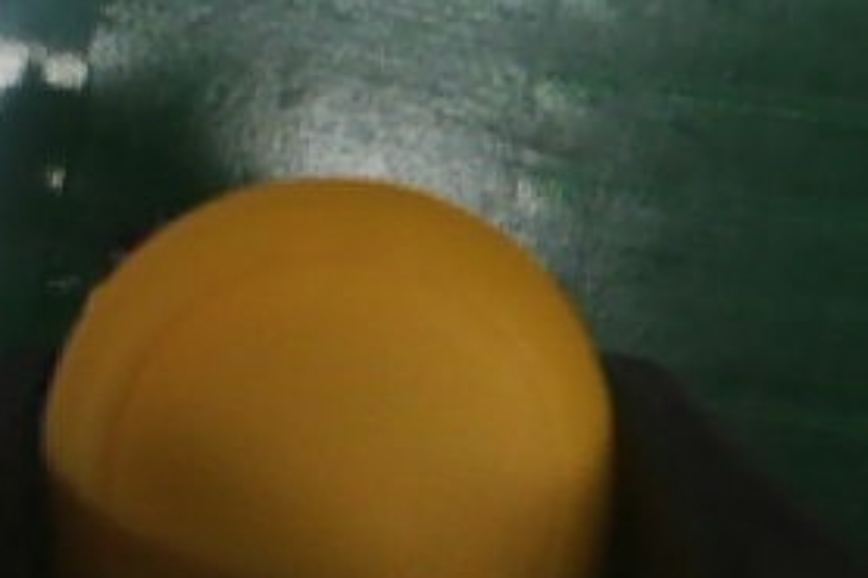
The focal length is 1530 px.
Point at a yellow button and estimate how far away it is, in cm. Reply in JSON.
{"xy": [329, 407], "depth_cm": 10.4}
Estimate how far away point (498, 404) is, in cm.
10.6
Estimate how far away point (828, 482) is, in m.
0.23
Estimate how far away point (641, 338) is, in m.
0.23
